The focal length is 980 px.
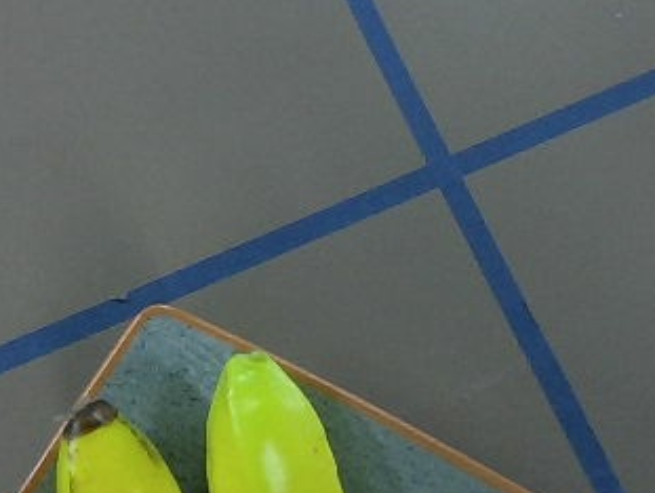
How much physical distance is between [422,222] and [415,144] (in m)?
0.033

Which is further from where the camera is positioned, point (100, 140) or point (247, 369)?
point (100, 140)

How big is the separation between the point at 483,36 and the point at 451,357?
0.444ft

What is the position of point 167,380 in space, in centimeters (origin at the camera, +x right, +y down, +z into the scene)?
(-5.0, 4.2, 30.6)

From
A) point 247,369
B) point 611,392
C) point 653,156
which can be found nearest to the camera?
point 247,369

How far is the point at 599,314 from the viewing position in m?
0.376

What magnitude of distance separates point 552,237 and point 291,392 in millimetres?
145

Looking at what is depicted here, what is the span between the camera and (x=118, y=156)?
388mm

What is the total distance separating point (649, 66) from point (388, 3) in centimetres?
11.1

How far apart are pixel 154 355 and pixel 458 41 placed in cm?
19.0

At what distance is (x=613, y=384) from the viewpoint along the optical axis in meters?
0.369

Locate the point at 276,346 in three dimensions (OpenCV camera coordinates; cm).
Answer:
(-1.9, 3.8, 36.9)

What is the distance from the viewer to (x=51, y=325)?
36.9 cm

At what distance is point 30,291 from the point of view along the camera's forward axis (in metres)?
0.372

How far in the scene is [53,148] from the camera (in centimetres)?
38.8

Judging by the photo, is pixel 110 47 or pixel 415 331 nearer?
pixel 415 331

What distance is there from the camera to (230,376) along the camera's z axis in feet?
0.939

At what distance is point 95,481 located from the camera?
270 millimetres

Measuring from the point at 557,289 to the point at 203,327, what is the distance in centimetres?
14.7

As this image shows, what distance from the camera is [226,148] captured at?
0.390 meters

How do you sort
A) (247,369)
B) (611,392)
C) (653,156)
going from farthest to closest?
(653,156)
(611,392)
(247,369)

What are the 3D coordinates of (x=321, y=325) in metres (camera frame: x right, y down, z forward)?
(-0.002, 0.030, 0.372)

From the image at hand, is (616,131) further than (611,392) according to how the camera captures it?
Yes
